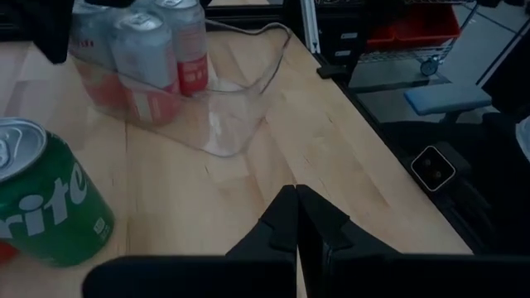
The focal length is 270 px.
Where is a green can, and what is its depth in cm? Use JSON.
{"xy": [55, 213], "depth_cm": 17.8}
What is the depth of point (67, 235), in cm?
19.5
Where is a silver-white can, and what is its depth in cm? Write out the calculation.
Position in the image: (141, 36)
Opposite edges: (113, 56), (171, 47)
Size in the image = sqrt((171 - 113)^2 + (56 - 47)^2) = 59 px
Real size: about 5.9 cm
Depth = focal length * real size / size in the image = 270 * 5.9 / 59 = 27.0 cm
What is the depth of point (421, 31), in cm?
202.5
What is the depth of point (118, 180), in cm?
29.1
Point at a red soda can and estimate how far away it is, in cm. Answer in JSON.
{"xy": [89, 49], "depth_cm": 27.3}
